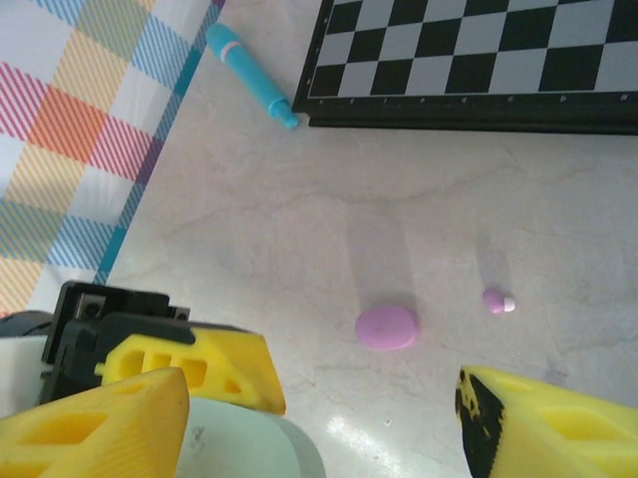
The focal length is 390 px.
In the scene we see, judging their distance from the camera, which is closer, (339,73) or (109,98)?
(339,73)

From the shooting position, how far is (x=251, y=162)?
0.54 meters

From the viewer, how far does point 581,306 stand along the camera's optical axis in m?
0.32

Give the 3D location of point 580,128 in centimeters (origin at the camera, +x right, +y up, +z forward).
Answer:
(23.2, 9.7, 33.7)

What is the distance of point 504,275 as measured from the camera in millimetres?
350

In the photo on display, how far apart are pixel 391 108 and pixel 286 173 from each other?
0.16m

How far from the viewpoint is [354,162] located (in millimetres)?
455

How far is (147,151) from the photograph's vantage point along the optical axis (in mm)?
695

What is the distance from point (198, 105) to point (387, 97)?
34.9cm

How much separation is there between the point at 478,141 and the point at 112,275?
589 mm

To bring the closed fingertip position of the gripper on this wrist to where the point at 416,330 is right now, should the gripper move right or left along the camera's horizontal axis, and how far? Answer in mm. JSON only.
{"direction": "right", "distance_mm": 95}

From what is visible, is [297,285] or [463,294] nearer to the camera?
[463,294]

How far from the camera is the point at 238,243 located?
1.710ft

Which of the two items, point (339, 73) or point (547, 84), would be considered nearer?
point (547, 84)

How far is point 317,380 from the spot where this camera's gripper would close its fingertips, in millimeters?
351

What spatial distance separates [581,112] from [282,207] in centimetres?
32.1

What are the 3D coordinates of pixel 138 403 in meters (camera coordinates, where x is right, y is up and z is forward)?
(-0.032, -0.030, 0.071)

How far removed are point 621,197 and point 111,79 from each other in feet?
2.22

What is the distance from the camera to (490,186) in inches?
14.63

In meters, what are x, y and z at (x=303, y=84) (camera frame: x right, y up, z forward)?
(-0.013, 0.186, 0.465)

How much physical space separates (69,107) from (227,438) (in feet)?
2.07

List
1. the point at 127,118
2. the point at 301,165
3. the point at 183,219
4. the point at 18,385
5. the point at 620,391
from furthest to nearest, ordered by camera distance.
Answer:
1. the point at 127,118
2. the point at 183,219
3. the point at 301,165
4. the point at 620,391
5. the point at 18,385

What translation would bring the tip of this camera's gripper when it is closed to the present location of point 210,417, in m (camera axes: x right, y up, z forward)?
(-0.031, -0.016, 0.020)

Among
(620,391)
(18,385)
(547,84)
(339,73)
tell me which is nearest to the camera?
(18,385)

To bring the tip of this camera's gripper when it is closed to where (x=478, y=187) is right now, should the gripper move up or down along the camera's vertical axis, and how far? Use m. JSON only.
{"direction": "up", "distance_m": 0.086}

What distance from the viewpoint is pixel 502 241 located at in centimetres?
35.7

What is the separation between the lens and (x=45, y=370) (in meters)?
0.16
